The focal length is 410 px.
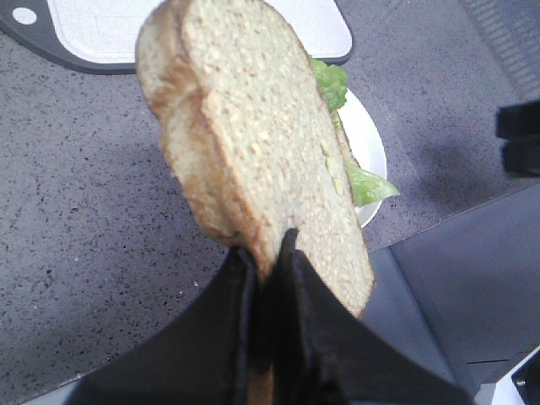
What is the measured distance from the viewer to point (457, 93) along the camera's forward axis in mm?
530

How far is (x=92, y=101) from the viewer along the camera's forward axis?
308mm

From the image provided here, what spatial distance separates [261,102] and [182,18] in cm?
3.3

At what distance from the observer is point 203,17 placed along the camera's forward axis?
112mm

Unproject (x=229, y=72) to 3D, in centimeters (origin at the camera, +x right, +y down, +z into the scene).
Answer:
(-1.1, -3.1, 11.6)

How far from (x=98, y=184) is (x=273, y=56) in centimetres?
19.1

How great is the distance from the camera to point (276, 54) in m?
0.142

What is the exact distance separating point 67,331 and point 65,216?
0.231 ft

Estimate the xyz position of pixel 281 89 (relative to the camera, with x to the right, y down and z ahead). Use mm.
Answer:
(4, -32, 140)

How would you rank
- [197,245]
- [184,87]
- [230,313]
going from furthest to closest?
[197,245] → [184,87] → [230,313]

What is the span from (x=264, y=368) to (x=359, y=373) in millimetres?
56

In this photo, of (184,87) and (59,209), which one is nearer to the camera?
(184,87)

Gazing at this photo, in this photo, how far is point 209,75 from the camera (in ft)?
0.354

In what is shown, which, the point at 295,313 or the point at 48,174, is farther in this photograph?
the point at 48,174

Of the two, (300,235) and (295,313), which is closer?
(295,313)

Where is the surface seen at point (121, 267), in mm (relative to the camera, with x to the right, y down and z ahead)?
(-96, 54, 268)

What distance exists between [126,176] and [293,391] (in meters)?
0.246

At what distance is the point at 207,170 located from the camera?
0.106 metres

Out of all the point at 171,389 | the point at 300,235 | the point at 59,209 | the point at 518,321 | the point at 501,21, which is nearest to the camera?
the point at 171,389

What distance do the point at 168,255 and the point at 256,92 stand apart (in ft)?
0.617

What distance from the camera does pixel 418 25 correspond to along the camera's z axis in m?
0.561

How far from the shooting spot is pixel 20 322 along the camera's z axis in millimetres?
232

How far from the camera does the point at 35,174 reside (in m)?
0.269
